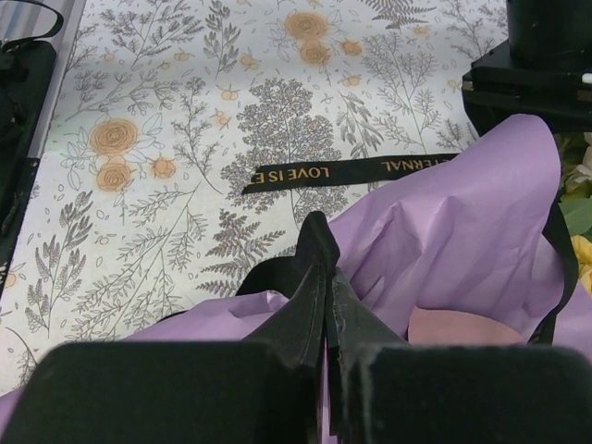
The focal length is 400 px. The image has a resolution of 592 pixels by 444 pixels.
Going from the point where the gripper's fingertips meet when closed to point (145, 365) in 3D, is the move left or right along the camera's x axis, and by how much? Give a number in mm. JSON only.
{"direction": "left", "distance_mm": 24}

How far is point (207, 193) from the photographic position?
32.8cm

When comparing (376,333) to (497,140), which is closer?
(376,333)

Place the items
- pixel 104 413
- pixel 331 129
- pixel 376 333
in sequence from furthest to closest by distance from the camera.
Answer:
pixel 331 129, pixel 376 333, pixel 104 413

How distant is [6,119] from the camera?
13.06 inches

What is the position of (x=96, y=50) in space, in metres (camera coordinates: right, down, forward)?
(-0.190, -0.164, 0.398)

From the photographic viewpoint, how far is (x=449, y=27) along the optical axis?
1.371 feet

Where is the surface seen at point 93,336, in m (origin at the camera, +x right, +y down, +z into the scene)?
(-0.136, 0.077, 0.279)

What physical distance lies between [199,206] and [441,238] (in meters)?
0.20

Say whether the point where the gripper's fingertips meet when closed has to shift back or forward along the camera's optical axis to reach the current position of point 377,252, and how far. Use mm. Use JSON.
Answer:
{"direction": "forward", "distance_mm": 58}

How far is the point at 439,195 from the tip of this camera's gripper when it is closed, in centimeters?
7.5

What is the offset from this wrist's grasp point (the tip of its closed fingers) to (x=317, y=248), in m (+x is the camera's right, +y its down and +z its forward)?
(-0.004, -0.011, -0.012)

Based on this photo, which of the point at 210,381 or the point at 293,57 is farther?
the point at 293,57

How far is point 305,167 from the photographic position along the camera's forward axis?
339mm

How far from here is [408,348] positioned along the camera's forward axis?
1.28 inches

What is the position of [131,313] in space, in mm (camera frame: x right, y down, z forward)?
(-113, 63, 286)

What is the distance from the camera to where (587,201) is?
9.56 inches

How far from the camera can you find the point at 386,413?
0.096ft

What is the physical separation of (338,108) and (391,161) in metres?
0.07

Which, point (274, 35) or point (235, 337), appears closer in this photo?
point (235, 337)

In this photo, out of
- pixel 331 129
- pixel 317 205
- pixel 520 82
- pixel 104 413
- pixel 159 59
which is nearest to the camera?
pixel 104 413

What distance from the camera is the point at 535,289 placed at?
0.718ft

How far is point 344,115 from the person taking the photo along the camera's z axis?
0.36 m

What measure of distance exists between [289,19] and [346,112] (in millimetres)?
134

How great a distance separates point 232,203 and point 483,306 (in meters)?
0.20

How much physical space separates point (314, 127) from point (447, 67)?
15.7 cm

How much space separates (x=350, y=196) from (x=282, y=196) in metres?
0.06
